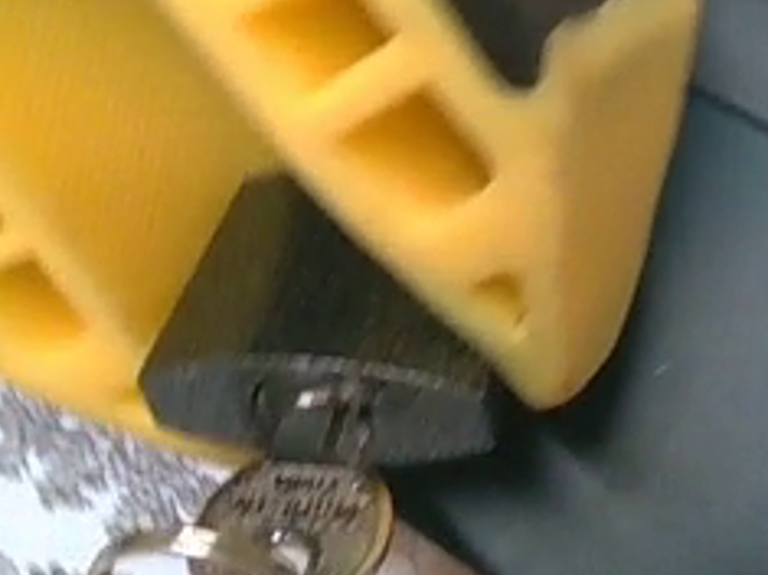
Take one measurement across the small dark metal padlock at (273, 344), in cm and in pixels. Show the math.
True size ≈ 2.7 cm
Edges: (196, 272), (404, 465)
Apparent size = √((404 − 196)² + (465 − 272)²) = 284 px
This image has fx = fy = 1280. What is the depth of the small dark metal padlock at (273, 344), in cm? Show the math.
Depth = focal length × true size ÷ apparent size = 1280 × 2.7 ÷ 284 = 12.2 cm
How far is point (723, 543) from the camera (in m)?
0.14
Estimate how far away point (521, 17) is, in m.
0.09
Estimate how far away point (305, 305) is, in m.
0.11
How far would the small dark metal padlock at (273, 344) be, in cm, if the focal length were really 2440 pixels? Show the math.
Depth = focal length × true size ÷ apparent size = 2440 × 2.7 ÷ 284 = 23.2 cm
